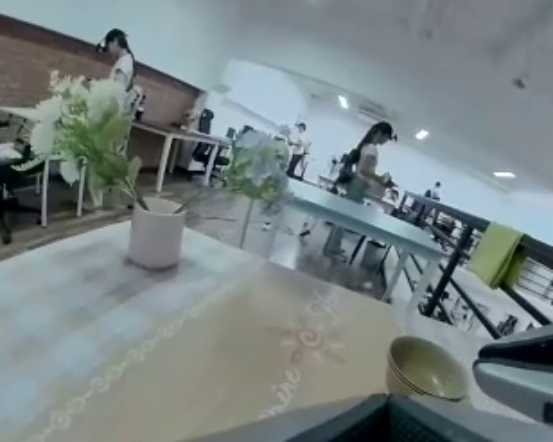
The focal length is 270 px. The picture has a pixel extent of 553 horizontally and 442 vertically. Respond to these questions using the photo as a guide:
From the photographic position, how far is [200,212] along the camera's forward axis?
3286mm

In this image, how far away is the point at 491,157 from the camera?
10.203 feet

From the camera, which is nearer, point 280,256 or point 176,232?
point 176,232

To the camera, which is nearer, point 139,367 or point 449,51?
point 139,367

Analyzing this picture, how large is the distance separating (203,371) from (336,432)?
0.240 meters

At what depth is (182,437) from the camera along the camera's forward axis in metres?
0.190

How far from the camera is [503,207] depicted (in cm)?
349.6

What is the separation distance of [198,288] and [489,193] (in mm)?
4820

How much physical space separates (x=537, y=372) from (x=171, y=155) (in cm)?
462.9

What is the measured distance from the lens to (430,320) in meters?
0.484

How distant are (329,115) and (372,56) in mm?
1406

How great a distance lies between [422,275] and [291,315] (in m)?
1.203

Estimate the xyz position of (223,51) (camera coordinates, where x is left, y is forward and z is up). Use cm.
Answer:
(94.6, 417.4, 259.3)

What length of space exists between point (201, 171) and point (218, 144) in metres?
0.568

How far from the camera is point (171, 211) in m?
0.467

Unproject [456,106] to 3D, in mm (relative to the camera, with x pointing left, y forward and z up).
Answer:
(-2355, 3149, 1727)

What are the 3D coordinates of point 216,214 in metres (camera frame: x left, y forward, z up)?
(0.710, 3.391, 0.079)

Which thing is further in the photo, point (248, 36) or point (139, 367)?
point (248, 36)

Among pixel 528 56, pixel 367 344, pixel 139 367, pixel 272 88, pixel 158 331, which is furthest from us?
pixel 272 88

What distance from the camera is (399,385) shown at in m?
0.253

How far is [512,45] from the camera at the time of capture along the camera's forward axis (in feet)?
7.620

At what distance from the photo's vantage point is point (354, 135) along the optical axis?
4693mm

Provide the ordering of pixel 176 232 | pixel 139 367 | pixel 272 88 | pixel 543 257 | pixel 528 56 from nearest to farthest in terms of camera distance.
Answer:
pixel 139 367, pixel 176 232, pixel 543 257, pixel 528 56, pixel 272 88
